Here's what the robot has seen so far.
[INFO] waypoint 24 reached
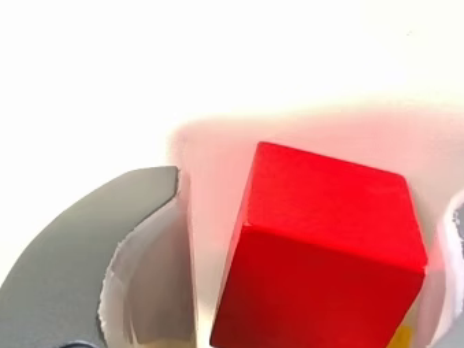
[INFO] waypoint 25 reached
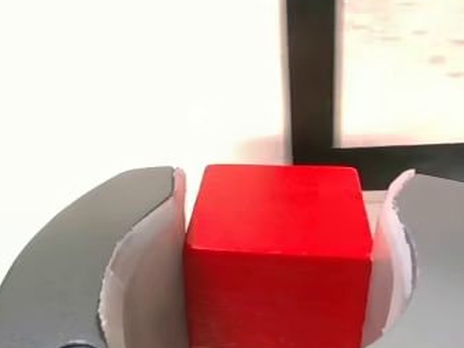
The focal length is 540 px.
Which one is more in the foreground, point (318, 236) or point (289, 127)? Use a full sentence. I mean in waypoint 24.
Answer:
Weighing point (318, 236) against point (289, 127) for camera distance, the nearer is point (318, 236).
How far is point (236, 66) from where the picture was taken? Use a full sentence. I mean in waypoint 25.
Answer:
Measured from the camera, point (236, 66) is 0.193 m away.
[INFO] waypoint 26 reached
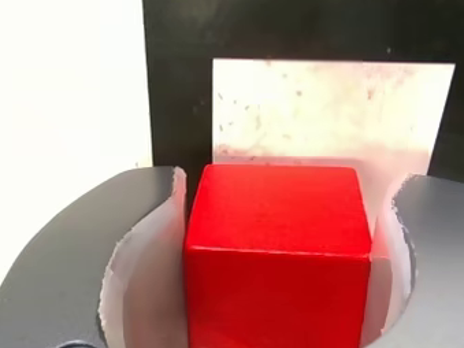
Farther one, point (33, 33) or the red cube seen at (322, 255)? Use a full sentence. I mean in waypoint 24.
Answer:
Looking at point (33, 33) and the red cube seen at (322, 255), the one further back is point (33, 33).
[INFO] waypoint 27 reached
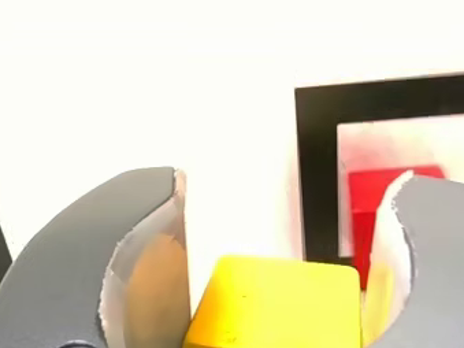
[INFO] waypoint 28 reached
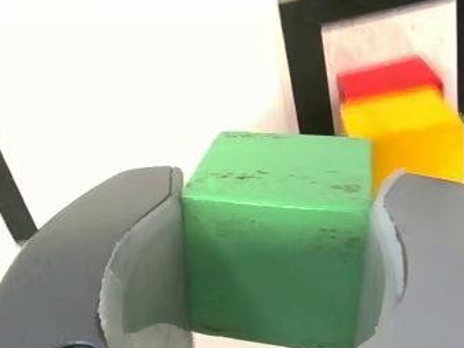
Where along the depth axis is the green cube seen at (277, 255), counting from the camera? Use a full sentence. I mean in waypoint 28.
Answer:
Measured from the camera, the green cube seen at (277, 255) is 0.110 m away.
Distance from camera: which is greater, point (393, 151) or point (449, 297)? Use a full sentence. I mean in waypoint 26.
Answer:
When point (393, 151) and point (449, 297) are compared by camera distance, the farther is point (393, 151).
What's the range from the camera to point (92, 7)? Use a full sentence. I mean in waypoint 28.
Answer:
Point (92, 7) has a depth from the camera of 0.270 m.
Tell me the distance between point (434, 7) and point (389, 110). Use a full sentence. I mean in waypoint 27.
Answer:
As the crow flies, point (434, 7) to point (389, 110) is 0.044 m.
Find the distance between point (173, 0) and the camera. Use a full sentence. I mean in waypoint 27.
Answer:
The camera sees point (173, 0) at a depth of 0.238 m.
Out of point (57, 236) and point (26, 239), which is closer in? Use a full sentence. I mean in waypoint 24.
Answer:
Depth-wise, of point (57, 236) and point (26, 239), the nearer is point (57, 236).
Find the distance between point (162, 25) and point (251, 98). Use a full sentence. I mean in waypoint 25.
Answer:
The distance separating point (162, 25) and point (251, 98) is roughly 0.040 m.
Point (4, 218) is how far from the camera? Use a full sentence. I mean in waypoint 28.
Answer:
Point (4, 218) is at a depth of 0.327 m.
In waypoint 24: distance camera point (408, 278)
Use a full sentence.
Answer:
Point (408, 278) has a depth from the camera of 0.103 m.
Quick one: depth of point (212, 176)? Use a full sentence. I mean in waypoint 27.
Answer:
The distance from the camera to point (212, 176) is 0.269 m.
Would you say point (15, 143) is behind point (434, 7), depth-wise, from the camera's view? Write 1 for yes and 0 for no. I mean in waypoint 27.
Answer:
1
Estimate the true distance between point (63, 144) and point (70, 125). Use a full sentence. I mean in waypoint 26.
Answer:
Taking depth into account, point (63, 144) and point (70, 125) are 0.007 m apart.
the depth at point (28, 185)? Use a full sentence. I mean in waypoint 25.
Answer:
The z-distance from the camera to point (28, 185) is 0.225 m.
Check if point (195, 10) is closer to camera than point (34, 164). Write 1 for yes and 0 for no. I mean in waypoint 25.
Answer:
1
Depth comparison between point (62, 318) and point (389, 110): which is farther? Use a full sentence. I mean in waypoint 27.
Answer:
Looking at point (62, 318) and point (389, 110), the one further back is point (389, 110).
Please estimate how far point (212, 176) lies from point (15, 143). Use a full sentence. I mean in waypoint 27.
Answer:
In the real scene, point (212, 176) and point (15, 143) are separated by 0.106 m, point to point.
